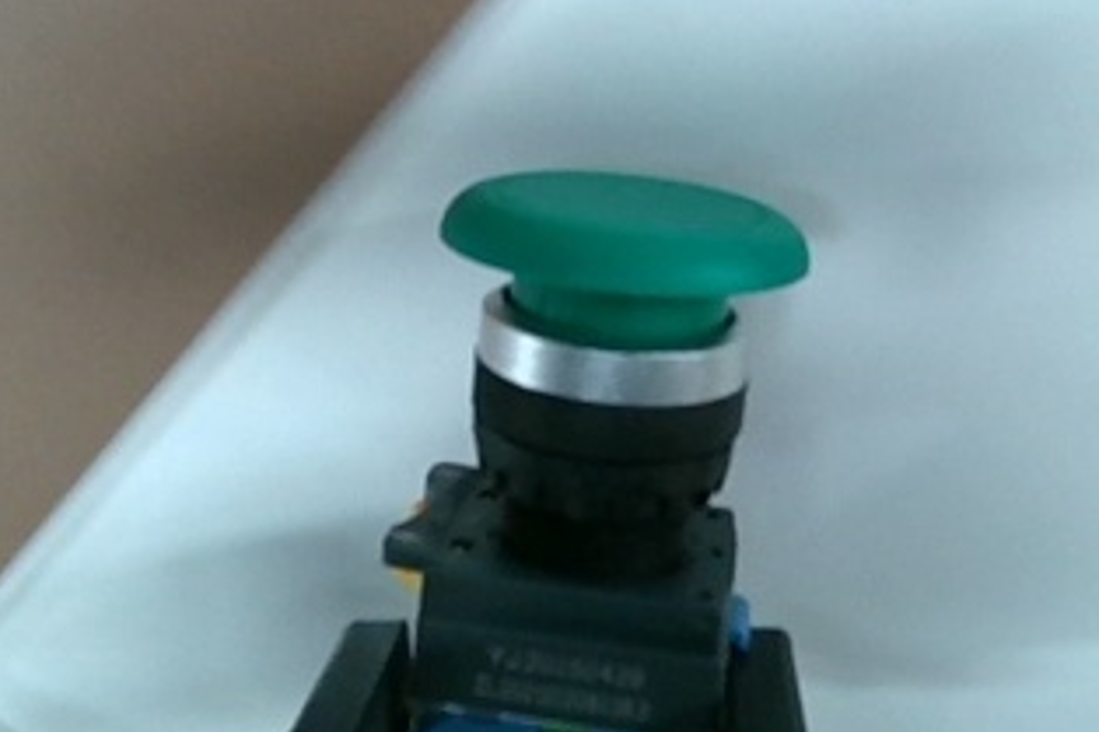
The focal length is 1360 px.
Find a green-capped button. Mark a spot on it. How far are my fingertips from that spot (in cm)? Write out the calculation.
Where the fingertips would meet: pixel (574, 709), depth ≈ 16.4 cm
Green-capped button: pixel (617, 243), depth ≈ 15.0 cm
Ahead = object depth − fingertip depth = 15.0 − 16.4 = -1.4 cm
Right of the fingertips ≈ 0.6 cm
Down from the fingertips ≈ -5.7 cm
Distance = √(ahead² + right² + down²) = √((-1.4)² + 0.6² + (-5.7)²) = 5.9 cm
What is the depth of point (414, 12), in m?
0.227
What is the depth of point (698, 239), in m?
0.152
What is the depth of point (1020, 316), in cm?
21.2
